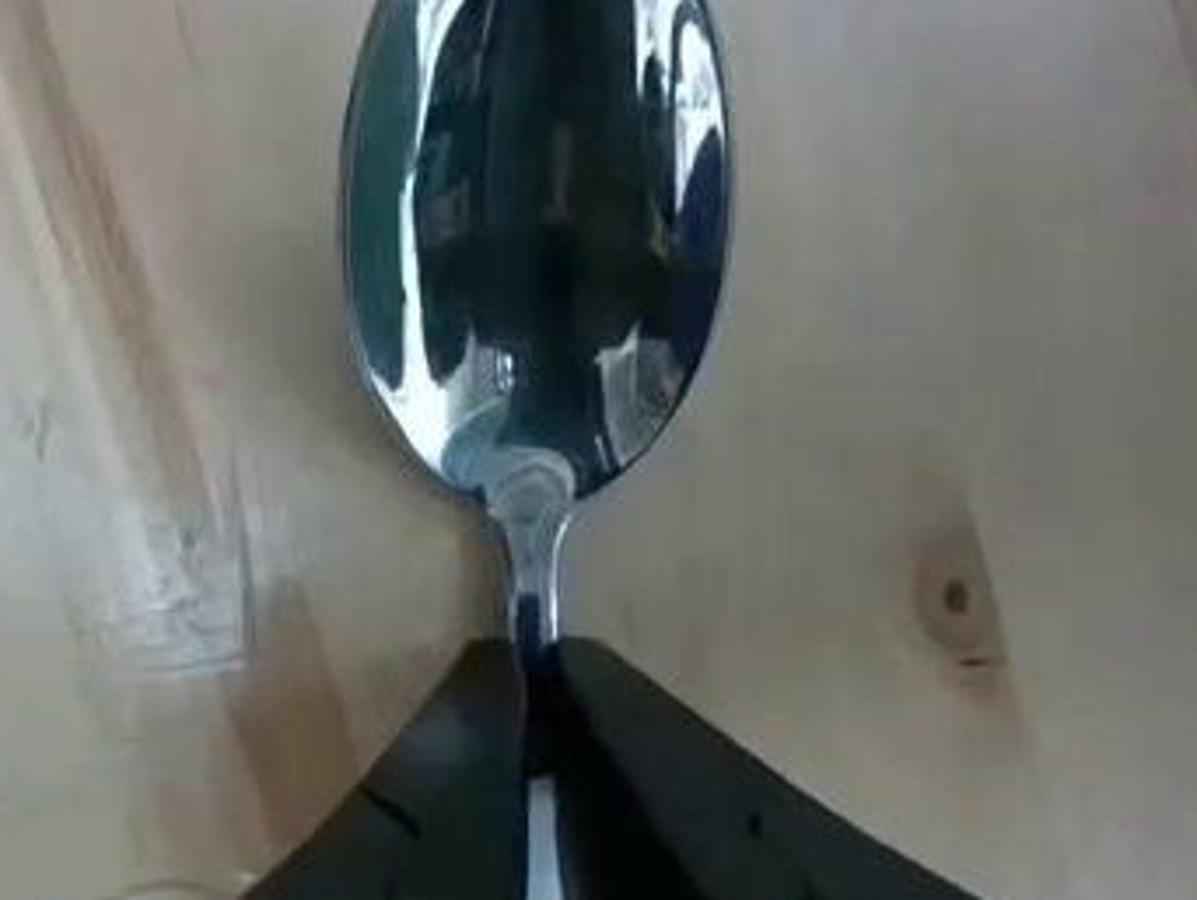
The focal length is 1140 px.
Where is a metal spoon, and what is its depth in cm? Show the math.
Pixel: (537, 110)
Edges: (348, 283), (719, 283)
Apparent size = 719 - 348 = 371 px
Real size ~ 3.0 cm
Depth = focal length * real size / apparent size = 1140 * 3.0 / 371 = 9.2 cm
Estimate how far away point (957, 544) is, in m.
0.104
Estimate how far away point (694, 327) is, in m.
0.094
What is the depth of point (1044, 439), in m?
0.104
